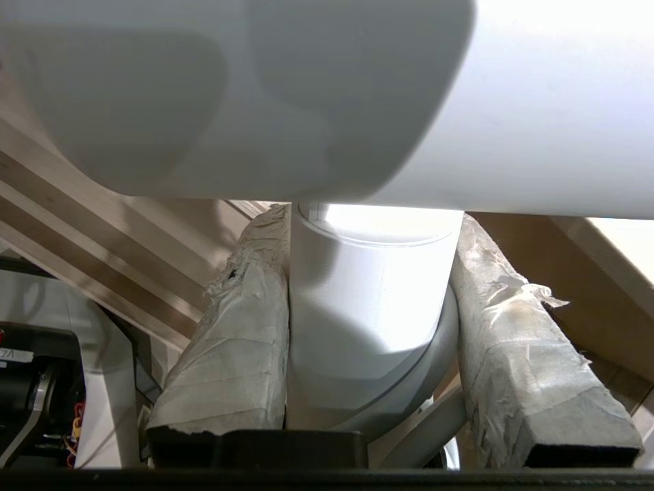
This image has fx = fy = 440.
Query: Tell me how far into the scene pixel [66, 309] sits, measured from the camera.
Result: Approx. 73.5 cm.
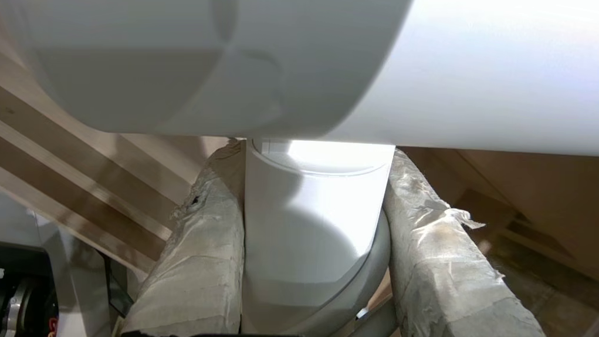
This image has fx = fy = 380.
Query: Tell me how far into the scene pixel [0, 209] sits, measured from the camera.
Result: Approx. 57.1 cm.
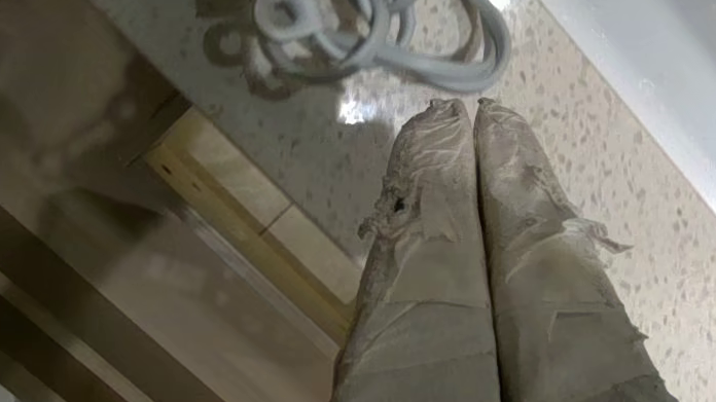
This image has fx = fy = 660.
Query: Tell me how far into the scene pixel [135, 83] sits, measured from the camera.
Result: Approx. 77.9 cm.
